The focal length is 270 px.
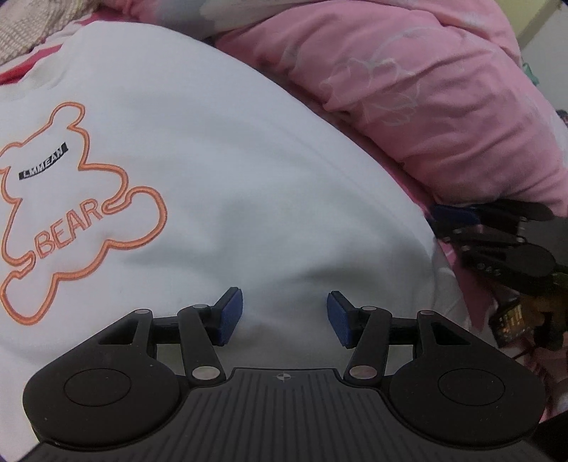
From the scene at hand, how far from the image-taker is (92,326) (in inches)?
4.11

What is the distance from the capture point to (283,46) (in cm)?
20.6

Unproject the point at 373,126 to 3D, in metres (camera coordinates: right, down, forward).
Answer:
(0.081, -0.102, 0.225)

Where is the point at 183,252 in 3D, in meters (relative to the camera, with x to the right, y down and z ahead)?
(-0.055, 0.009, 0.137)

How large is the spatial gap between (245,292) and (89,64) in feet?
0.83

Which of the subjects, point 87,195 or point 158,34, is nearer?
point 87,195

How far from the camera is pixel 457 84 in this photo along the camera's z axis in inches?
6.23

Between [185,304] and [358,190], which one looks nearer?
[185,304]

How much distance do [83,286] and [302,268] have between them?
12.5 centimetres

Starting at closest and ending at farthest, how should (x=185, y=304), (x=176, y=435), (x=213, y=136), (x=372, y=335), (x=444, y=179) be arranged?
(x=176, y=435) → (x=372, y=335) → (x=185, y=304) → (x=213, y=136) → (x=444, y=179)

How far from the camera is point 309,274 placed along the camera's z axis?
6.04 inches

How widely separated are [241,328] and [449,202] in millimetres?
239

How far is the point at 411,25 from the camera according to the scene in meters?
0.15

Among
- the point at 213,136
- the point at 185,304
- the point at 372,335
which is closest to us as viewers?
the point at 372,335

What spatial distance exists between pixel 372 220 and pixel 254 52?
0.674 ft

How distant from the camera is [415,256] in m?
0.19

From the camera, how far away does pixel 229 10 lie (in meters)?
0.19

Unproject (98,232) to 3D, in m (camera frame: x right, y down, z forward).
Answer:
(-0.106, -0.002, 0.123)

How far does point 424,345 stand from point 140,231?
0.14m

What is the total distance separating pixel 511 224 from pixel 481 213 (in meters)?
0.03

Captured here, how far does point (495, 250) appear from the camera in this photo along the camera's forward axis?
0.615 feet

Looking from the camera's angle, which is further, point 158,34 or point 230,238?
point 158,34

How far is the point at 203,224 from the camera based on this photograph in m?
0.15
